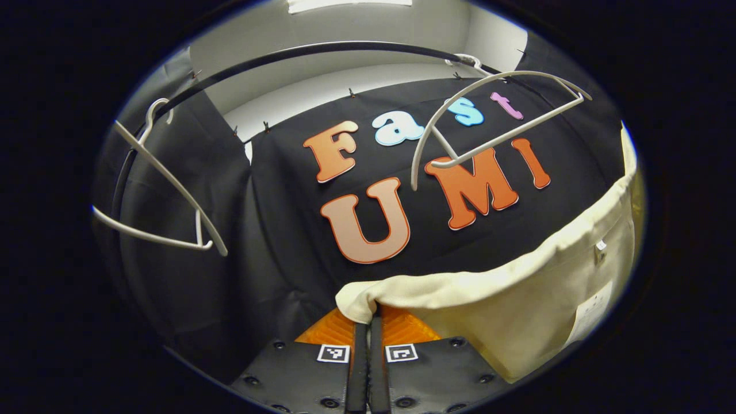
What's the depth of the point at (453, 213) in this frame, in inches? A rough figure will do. Around 25 inches
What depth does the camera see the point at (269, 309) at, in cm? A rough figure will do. Around 52 centimetres
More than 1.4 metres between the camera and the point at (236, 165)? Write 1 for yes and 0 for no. 0
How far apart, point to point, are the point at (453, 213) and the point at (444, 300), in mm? Around 607 millimetres
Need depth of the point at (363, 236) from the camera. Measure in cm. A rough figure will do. Around 71 centimetres
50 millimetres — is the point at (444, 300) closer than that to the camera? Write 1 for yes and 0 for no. 0
